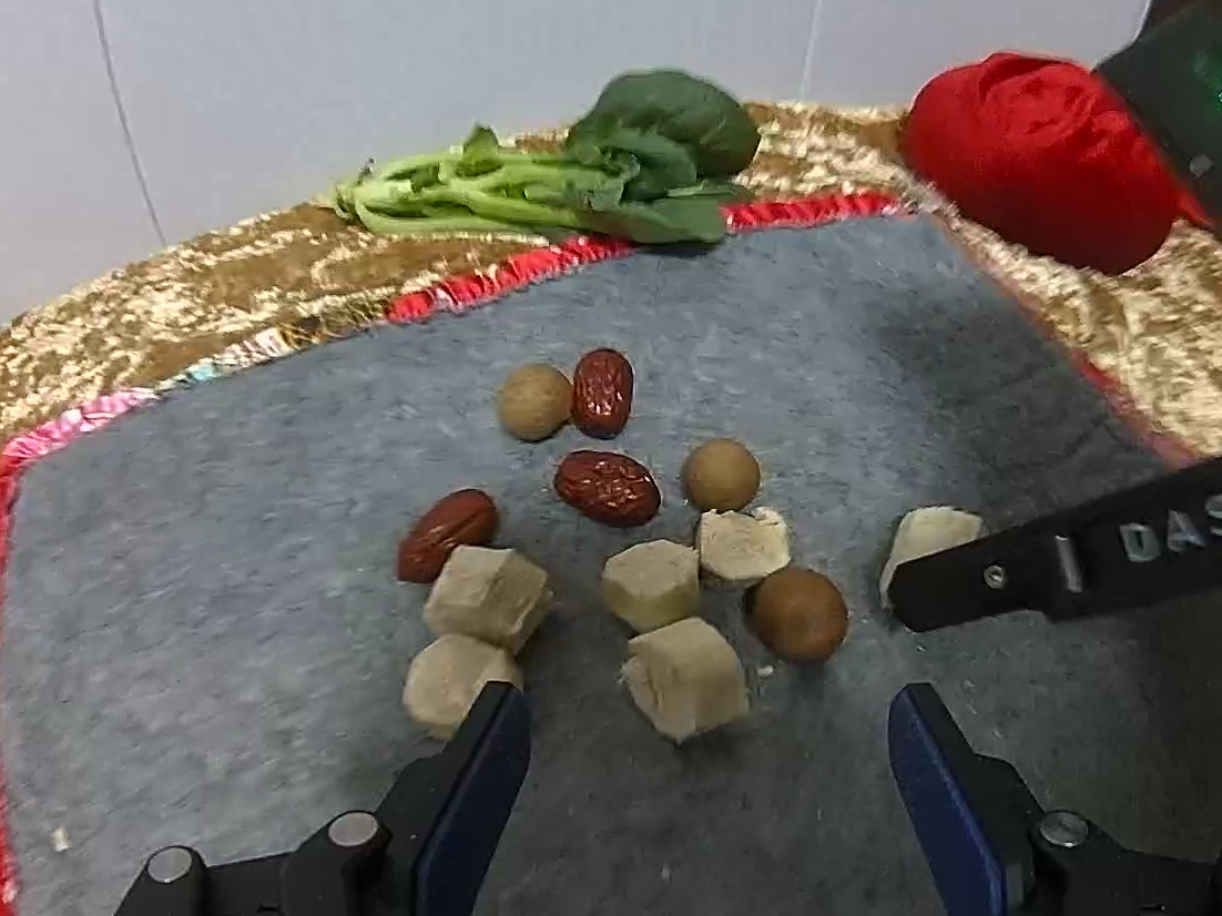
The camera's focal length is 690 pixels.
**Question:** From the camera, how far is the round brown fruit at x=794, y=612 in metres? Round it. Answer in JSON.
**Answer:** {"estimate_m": 0.17}

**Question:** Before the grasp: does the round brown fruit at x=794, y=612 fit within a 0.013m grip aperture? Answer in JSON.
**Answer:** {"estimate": false}

